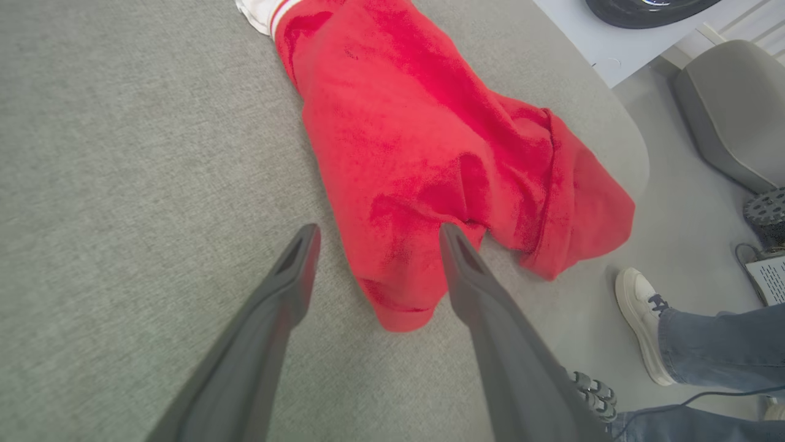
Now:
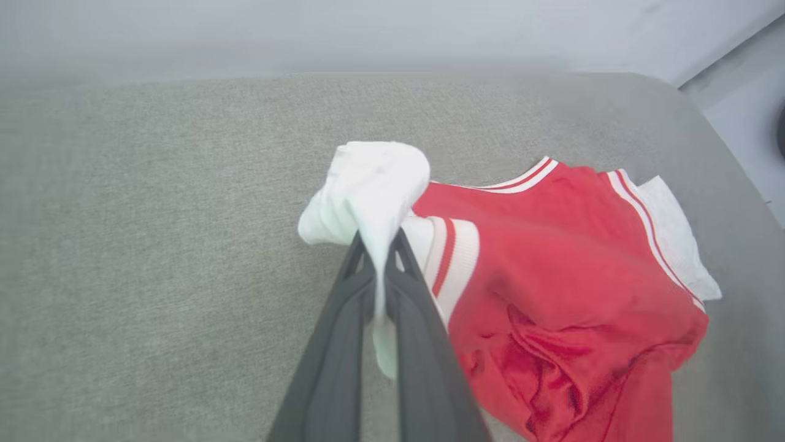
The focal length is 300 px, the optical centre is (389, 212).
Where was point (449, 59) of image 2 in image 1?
out of view
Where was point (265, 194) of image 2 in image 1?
out of view
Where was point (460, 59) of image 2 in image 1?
out of view
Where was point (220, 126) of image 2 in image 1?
out of view
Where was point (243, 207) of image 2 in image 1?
out of view
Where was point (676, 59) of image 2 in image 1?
out of view
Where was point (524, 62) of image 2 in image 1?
out of view
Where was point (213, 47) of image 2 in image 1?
out of view
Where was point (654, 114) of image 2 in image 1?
out of view
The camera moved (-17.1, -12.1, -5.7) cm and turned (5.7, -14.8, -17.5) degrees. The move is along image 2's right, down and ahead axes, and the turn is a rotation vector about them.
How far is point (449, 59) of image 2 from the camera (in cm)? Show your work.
In image 1: out of view, so can't triangulate
Estimated depth ≈ 53.5 cm
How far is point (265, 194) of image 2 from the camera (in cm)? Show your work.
In image 1: out of view, so can't triangulate
Estimated depth ≈ 22.6 cm
